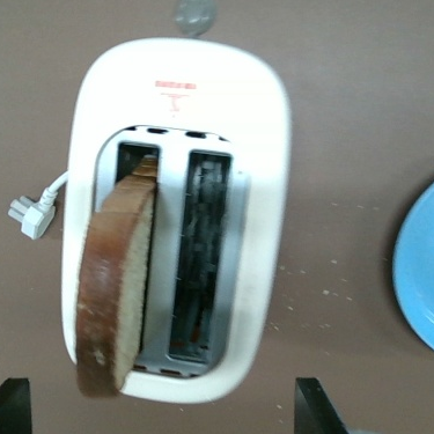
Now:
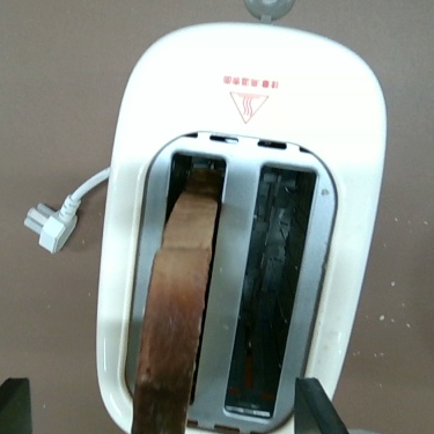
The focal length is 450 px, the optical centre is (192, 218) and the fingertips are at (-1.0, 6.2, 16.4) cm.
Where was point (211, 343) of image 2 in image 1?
[154, 299]
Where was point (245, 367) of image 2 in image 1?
[191, 326]
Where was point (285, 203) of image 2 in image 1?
[213, 184]
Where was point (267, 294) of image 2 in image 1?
[203, 262]
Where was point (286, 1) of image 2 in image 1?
[206, 20]
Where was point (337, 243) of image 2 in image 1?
[250, 213]
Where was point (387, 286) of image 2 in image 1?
[328, 264]
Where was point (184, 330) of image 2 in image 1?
[110, 269]
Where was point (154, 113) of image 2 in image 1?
[101, 111]
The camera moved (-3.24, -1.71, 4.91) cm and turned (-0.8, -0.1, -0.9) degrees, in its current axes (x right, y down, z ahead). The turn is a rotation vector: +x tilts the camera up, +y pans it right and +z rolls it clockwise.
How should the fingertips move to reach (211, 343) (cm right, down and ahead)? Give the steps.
Match in image 1: (154, 299)
Lens distortion: small
With the camera's turn undone = (154, 299) rotated by (0.8, 0.1, 0.9) degrees = (154, 292)
Disparity in x = 154 - 211 = -57 px
Pixels from centre = 154 - 192 = -38 px
Depth = (focal length * move right - pixels from centre * move ahead) / disparity = (450 * (-3.24) - (-38) * 4.91) / (-57) = (-1458 - (-186.58)) / (-57) = -1271.42 / (-57) = 22.3 cm
Right of the camera = (x - centre x) * depth / focal length = (211 - 192) * 22.3 / 450 = 0.9 cm
Down from the camera = (y - centre y) * depth / focal length = (343 - 218) * 22.3 / 450 = 6.2 cm
Offset = (right, down, depth) - fingertips = (0.9, 6.2, 22.3) - (-1.0, 6.2, 16.4) = (1.9, 0.0, 5.9) cm
Is that point where the fingertips would close? no
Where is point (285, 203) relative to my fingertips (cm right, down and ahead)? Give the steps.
Match in image 1: (213, 184)
Lens distortion: small
With the camera's turn undone = (213, 184) rotated by (0.8, 0.1, 0.9) degrees = (214, 178)
Disparity in x = 214 - 285 = -71 px
Pixels from centre = 214 - 192 = 22 px
Depth = (focal length * move right - pixels from centre * move ahead) / disparity = (450 * (-3.24) - 22 * 4.91) / (-71) = (-1458 - 108.02) / (-71) = -1566.02 / (-71) = 22.1 cm
Right of the camera = (x - centre x) * depth / focal length = (285 - 192) * 22.1 / 450 = 4.6 cm
Down from the camera = (y - centre y) * depth / focal length = (203 - 218) * 22.1 / 450 = -0.7 cm
Offset = (right, down, depth) - fingertips = (4.6, -0.7, 22.1) - (-1.0, 6.2, 16.4) = (5.6, -6.9, 5.7) cm
Is that point where the fingertips would close? no
